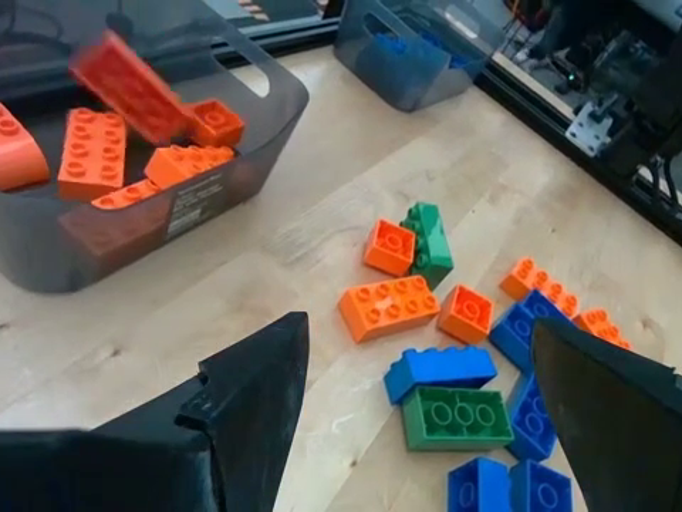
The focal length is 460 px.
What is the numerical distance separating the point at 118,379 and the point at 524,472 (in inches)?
9.20

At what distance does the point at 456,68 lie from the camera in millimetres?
528

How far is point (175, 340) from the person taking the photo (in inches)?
10.33

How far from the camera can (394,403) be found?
0.930 feet

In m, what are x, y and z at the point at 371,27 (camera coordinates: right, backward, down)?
(0.034, -0.501, -0.249)

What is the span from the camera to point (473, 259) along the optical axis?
403mm

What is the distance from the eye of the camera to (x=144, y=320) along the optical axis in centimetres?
26.3

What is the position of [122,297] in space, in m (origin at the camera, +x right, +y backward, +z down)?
(-0.121, -0.267, 0.024)

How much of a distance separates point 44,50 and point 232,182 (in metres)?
0.14

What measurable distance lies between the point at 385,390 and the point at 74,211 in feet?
0.64

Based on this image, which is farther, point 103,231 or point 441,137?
point 441,137

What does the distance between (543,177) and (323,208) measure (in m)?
0.33

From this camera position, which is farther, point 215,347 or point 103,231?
point 215,347

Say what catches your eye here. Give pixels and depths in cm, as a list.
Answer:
- orange brick (130,83): 31.5 cm

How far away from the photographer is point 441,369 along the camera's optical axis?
27.6cm

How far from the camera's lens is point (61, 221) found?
0.685ft

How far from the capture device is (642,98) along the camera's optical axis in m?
0.54
